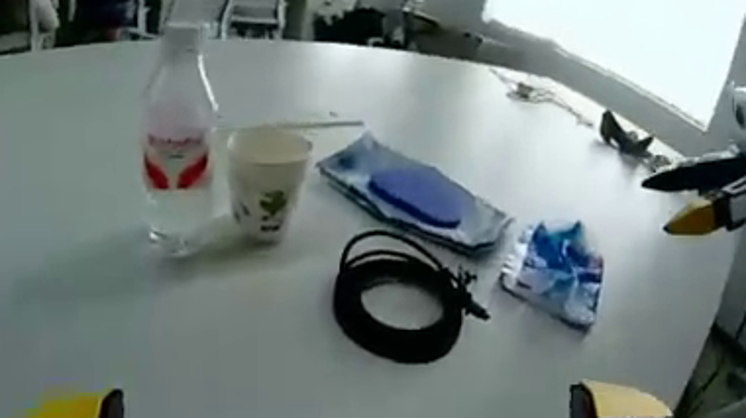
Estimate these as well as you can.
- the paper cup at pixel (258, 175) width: 57 mm
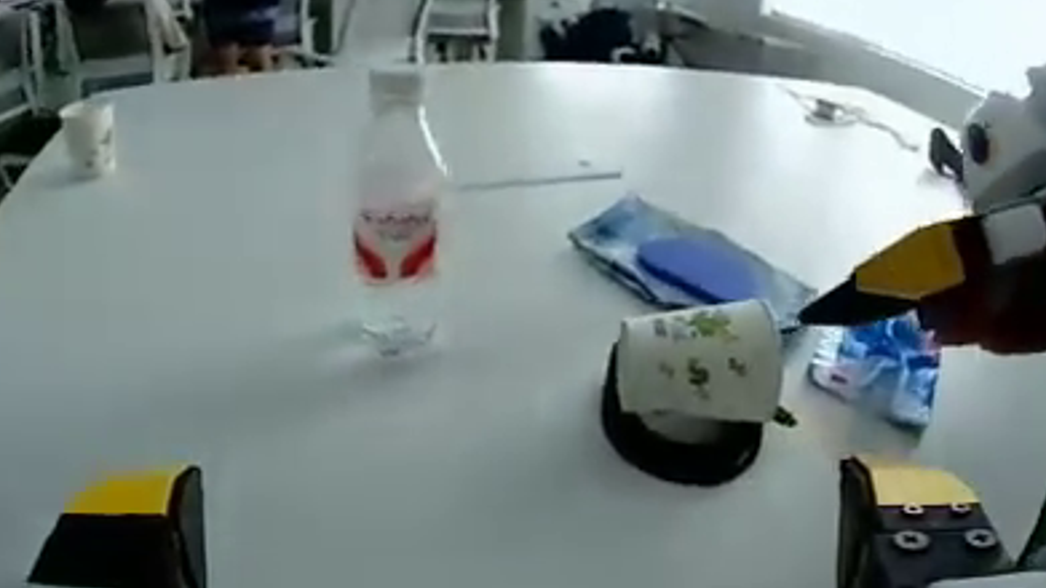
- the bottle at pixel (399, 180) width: 45 mm
